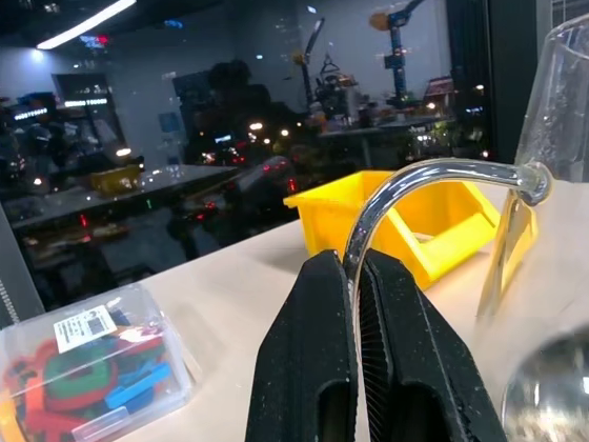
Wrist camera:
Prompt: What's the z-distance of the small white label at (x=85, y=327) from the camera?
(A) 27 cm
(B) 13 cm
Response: A

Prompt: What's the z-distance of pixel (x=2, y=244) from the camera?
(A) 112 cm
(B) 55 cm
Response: B

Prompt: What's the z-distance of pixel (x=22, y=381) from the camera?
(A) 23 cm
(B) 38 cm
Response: A

